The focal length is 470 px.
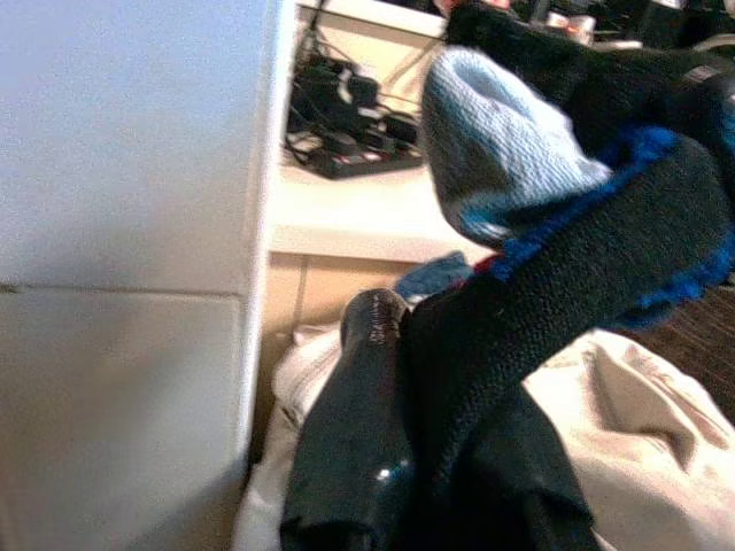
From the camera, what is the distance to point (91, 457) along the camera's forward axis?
26.1cm

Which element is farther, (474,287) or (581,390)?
(581,390)

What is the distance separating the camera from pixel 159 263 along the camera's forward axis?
21.4 centimetres

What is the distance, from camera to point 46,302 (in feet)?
0.674

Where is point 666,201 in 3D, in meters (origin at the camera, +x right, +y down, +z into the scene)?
(0.041, -0.010, 0.065)

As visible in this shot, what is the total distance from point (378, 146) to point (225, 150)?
565mm

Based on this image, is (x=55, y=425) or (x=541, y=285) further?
(x=55, y=425)

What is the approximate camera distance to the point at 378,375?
63 millimetres

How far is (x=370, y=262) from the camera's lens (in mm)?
488

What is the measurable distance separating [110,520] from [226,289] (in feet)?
0.589

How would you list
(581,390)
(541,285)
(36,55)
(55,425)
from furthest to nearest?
(581,390), (55,425), (36,55), (541,285)

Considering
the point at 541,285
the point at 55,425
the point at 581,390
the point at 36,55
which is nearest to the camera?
the point at 541,285

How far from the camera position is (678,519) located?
0.722ft

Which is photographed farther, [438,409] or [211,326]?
[211,326]

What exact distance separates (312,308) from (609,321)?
43.9cm

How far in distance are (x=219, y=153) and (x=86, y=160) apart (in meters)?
0.050

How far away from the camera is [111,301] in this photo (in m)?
0.216

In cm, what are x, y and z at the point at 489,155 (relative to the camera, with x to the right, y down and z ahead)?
(1.6, -1.7, 6.5)

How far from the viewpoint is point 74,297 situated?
209 mm

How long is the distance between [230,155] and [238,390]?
14.0 cm

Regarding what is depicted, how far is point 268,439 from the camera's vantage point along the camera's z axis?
0.962 feet

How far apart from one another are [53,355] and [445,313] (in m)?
0.225

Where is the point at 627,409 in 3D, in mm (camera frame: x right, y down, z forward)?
(189, 99, 343)
